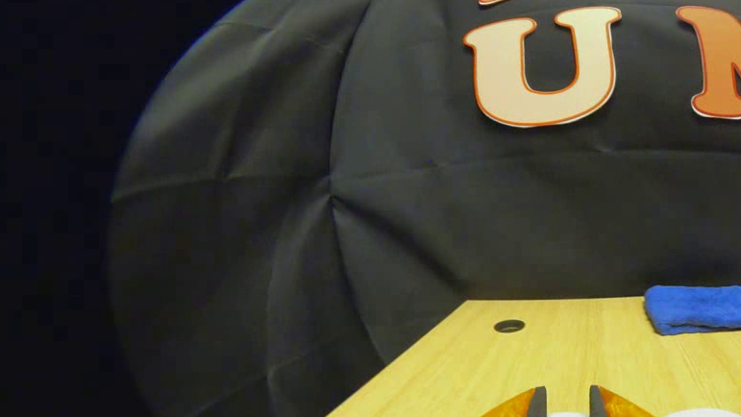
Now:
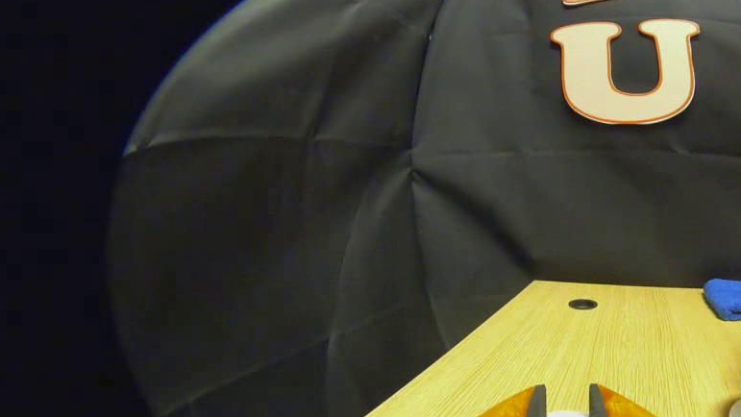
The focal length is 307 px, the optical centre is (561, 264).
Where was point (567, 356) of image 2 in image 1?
[477, 390]
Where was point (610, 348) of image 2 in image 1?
[528, 377]
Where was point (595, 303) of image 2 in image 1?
[523, 323]
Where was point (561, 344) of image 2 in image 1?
[474, 376]
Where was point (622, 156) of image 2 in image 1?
[539, 161]
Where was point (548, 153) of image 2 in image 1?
[462, 165]
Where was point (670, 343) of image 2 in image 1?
[596, 368]
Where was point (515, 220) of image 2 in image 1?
[436, 239]
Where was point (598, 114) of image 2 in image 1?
[512, 118]
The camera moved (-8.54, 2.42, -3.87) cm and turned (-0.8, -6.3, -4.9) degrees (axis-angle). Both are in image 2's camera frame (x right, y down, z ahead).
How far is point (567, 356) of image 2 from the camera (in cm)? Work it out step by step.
Match in image 1: (477, 390)
Lens distortion: too large to triangulate
Depth ≈ 38.8 cm
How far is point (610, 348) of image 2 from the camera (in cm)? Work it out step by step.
Match in image 1: (528, 377)
Lens distortion: too large to triangulate
Depth ≈ 41.1 cm
